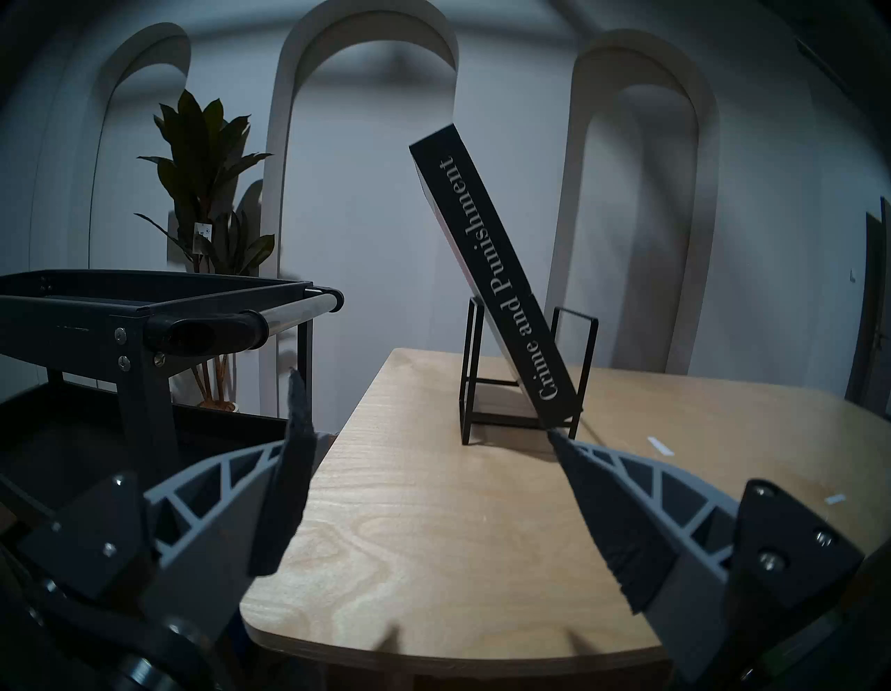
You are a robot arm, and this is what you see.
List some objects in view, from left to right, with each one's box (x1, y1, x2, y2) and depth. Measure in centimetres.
green potted plant: [135, 90, 275, 411], 117.5 cm
black book: [409, 125, 580, 427], 25.9 cm

